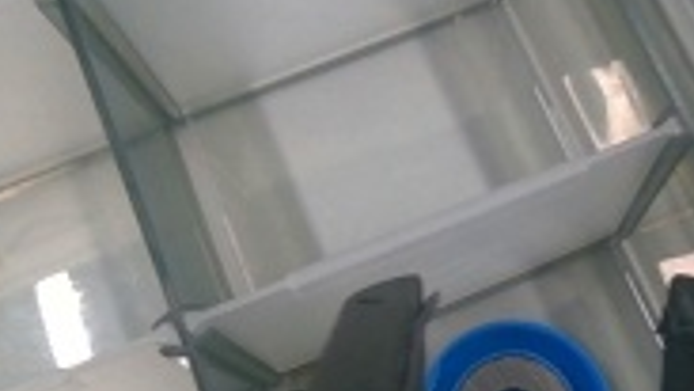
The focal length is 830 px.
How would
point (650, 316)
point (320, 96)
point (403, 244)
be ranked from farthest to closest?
point (320, 96), point (650, 316), point (403, 244)

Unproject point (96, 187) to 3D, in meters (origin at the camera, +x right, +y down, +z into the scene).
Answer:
(-0.042, -0.001, 0.149)

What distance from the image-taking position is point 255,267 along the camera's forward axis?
140 millimetres

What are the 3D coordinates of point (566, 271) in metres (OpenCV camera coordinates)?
(0.036, 0.012, 0.131)

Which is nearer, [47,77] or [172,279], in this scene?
[172,279]

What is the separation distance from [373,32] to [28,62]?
54mm

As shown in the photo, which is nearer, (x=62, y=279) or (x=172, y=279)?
(x=172, y=279)

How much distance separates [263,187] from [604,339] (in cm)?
6.3

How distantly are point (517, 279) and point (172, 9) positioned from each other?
0.065 meters

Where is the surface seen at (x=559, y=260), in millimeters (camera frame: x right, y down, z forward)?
(35, 10, 132)

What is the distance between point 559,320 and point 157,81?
0.241ft

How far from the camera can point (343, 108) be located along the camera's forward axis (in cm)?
14.7

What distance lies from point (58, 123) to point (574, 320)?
0.087 meters

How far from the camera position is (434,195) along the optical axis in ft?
0.460

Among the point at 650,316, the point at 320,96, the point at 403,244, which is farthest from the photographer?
the point at 320,96

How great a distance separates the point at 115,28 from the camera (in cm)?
12.2

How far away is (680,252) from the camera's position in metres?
0.130

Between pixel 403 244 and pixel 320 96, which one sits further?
pixel 320 96

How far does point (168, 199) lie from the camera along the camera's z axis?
0.120m

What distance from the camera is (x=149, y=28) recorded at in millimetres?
125

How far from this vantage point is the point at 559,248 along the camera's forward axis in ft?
0.413

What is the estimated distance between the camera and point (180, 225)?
4.71 inches
